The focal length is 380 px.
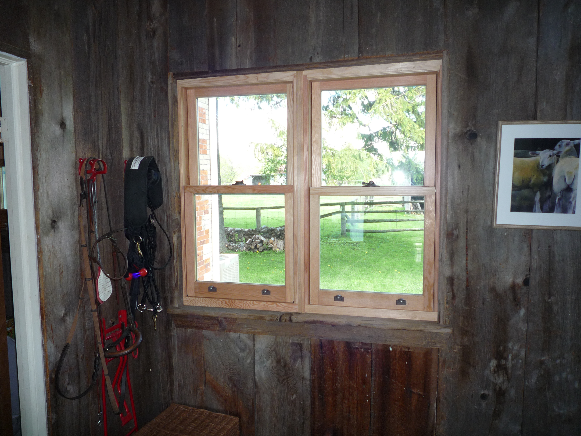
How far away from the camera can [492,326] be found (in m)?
2.02

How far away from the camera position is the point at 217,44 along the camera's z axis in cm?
225

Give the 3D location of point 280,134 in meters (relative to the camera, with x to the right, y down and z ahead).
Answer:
(-0.06, -0.49, 2.25)

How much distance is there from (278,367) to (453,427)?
1019mm

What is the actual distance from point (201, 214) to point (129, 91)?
82 centimetres

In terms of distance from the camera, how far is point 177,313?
7.78ft

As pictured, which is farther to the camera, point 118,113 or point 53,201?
point 118,113

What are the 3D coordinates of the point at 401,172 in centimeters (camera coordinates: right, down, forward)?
(62, -25, 210)

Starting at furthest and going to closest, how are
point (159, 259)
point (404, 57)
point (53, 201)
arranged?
point (159, 259) > point (404, 57) > point (53, 201)

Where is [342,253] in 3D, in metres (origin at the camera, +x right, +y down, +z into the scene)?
(0.30, 0.21, 2.22)

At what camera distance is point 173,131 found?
7.61ft

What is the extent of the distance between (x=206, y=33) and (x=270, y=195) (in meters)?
1.03

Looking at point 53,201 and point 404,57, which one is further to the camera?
point 404,57

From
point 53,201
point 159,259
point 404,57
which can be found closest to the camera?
point 53,201

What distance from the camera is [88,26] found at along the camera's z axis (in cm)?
190

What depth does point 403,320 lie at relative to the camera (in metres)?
2.12

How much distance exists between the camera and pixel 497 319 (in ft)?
6.59

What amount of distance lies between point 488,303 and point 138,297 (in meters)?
2.00

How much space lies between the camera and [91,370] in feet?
6.31

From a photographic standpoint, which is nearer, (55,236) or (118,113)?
(55,236)

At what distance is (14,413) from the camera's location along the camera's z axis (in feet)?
6.72

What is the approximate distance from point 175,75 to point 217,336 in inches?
64.2

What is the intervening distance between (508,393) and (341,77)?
1924 millimetres
